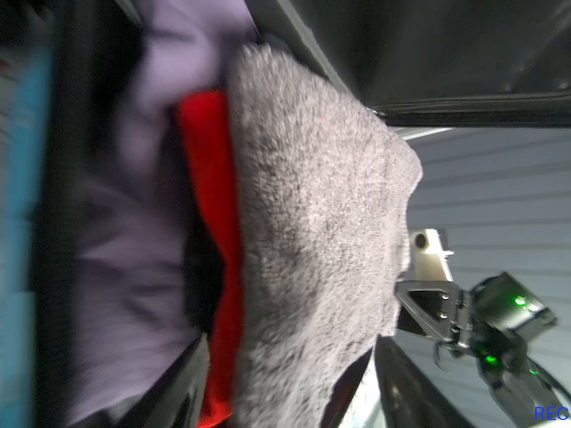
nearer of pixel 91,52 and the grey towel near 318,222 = pixel 91,52
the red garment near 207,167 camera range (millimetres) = 116
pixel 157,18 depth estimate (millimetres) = 101
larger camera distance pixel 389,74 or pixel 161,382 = pixel 389,74
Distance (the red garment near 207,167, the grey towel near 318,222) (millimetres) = 60
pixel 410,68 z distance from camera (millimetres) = 247
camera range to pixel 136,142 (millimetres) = 113
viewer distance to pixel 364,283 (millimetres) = 182
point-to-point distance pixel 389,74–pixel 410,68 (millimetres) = 22
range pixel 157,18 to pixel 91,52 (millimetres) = 35
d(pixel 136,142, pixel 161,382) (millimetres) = 94
